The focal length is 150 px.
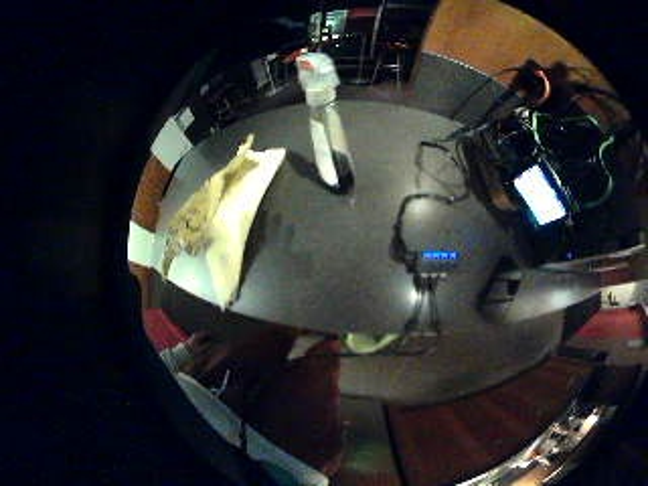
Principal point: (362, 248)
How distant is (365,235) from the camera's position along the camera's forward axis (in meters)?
0.28

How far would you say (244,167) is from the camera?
26.3 centimetres
